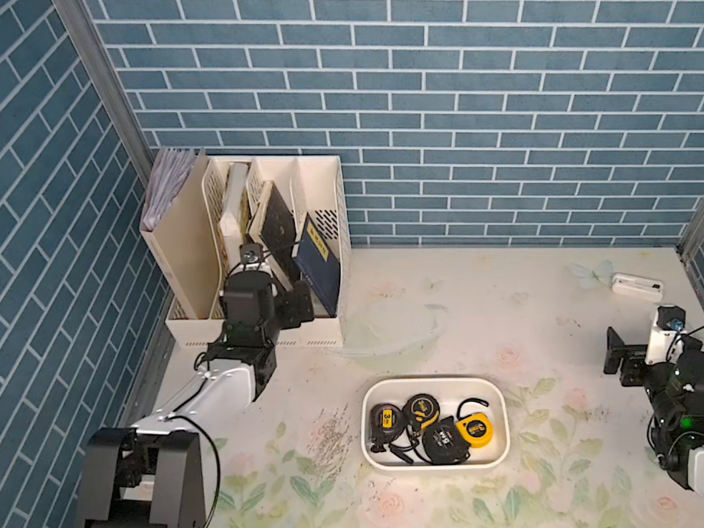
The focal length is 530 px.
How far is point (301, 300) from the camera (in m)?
0.85
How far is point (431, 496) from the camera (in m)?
0.88
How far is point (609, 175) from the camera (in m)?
1.12
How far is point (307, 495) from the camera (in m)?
0.87
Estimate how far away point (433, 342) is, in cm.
106.8
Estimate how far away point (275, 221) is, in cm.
102.9
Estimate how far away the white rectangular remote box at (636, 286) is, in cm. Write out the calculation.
Opposite edges: (611, 280), (662, 292)
True span ≈ 11.5 cm
Span in pixels = √((662 - 611)² + (292 - 280)²) = 52 px
Distance from the camera = focal length × true span / span in pixels = 530 × 11.5 / 52 = 117.2 cm
